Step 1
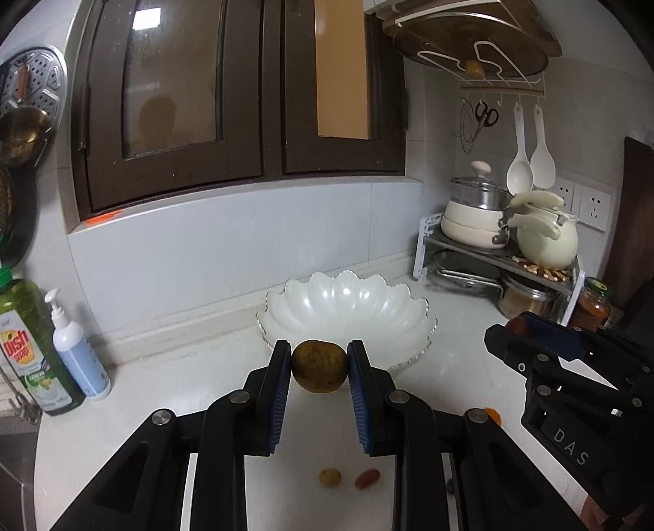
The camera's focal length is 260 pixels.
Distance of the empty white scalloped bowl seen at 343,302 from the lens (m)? Roughly 0.521m.
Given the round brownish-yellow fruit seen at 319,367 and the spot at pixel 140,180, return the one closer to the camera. The round brownish-yellow fruit seen at 319,367.
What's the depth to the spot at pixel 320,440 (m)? Roughly 0.267m.
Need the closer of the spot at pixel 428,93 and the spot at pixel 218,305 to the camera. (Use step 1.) The spot at pixel 218,305.
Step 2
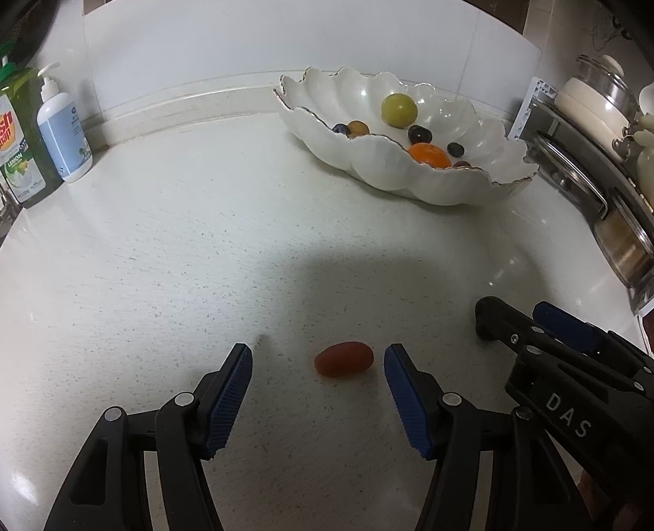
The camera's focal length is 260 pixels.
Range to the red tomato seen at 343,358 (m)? Roughly 0.124m.
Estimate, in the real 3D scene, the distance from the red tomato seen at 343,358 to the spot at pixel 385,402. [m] Roughly 0.035m.
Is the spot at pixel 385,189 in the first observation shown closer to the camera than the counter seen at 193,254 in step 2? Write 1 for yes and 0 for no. 0
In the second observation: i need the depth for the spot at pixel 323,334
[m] Roughly 0.144m.
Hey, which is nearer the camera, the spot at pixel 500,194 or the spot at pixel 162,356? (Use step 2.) The spot at pixel 162,356.
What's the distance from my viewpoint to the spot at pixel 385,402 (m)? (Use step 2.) Roughly 0.123m.
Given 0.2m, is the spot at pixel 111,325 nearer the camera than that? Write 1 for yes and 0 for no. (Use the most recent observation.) 1
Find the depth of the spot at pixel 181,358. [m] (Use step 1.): Roughly 0.388m.
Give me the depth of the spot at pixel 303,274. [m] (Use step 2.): Roughly 0.167m.
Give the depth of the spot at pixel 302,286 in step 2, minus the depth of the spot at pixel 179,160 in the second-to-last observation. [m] -0.227m.
